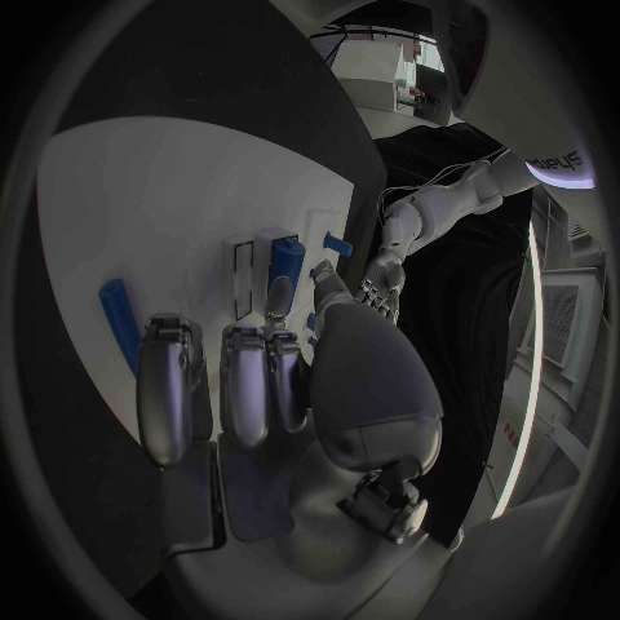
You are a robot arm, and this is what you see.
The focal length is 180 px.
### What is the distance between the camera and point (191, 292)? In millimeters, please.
105

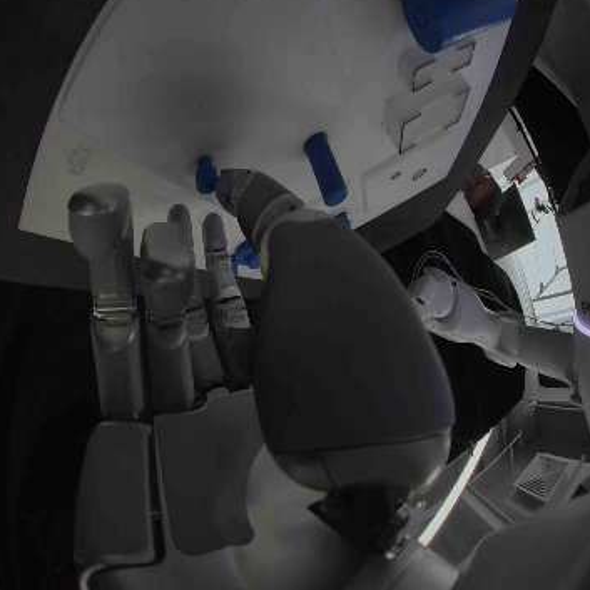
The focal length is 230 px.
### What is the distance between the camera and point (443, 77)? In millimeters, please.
110

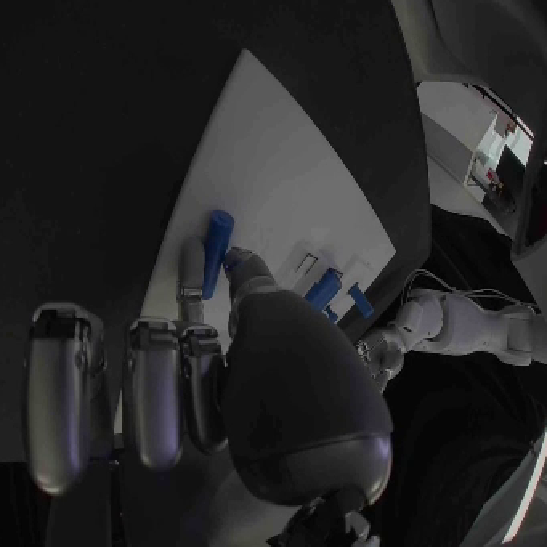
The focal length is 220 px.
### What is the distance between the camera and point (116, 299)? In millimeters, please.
122

